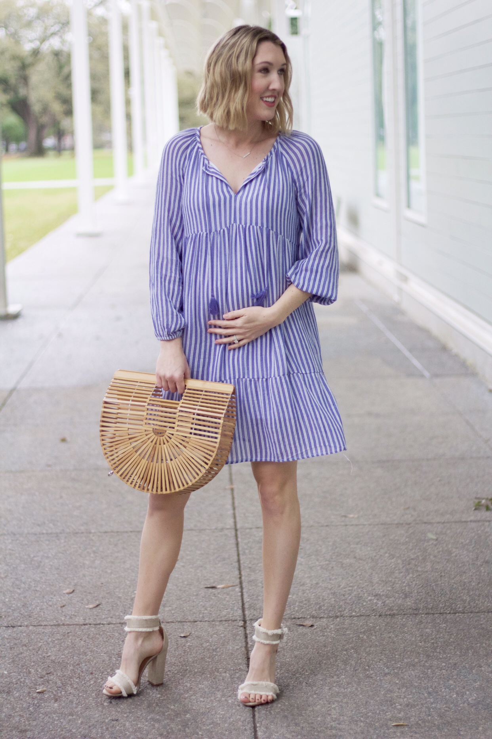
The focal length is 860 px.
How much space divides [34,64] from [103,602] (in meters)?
55.6

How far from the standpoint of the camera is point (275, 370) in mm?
2400

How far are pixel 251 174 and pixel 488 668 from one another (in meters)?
1.63

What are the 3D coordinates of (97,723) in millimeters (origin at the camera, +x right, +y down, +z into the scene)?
(-409, 976, 2367)

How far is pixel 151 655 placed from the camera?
253 centimetres

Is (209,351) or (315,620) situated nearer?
(209,351)

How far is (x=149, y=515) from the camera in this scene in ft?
8.31

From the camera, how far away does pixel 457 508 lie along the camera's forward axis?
3.87m

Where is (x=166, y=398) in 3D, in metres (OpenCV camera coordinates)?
(-0.23, 0.08, 2.46)

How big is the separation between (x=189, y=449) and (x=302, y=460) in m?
2.37

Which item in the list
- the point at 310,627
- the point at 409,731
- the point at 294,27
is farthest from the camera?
the point at 294,27

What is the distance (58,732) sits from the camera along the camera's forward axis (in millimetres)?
2328

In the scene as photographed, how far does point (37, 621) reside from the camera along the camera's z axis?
293 centimetres

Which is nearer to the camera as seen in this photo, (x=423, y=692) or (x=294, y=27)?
(x=423, y=692)

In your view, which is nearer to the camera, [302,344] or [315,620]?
[302,344]

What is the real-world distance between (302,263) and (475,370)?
4153mm

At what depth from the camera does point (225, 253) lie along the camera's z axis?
7.77ft

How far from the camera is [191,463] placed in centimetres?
228

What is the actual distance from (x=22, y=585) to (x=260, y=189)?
5.85 ft

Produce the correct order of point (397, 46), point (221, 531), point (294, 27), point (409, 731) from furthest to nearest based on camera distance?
point (294, 27)
point (397, 46)
point (221, 531)
point (409, 731)

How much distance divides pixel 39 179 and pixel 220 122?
40533 millimetres

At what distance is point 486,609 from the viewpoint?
2967 mm

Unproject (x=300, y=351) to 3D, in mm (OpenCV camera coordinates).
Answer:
(158, -52, 2469)
